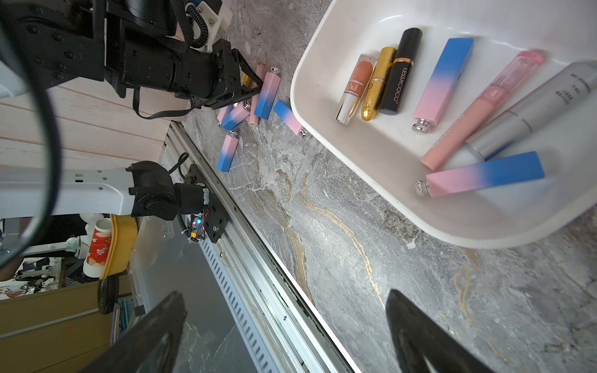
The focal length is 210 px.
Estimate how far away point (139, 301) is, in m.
0.694
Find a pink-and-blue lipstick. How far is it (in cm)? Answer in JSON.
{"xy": [455, 56], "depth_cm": 19.1}
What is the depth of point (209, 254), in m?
0.452
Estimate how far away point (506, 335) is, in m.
0.169
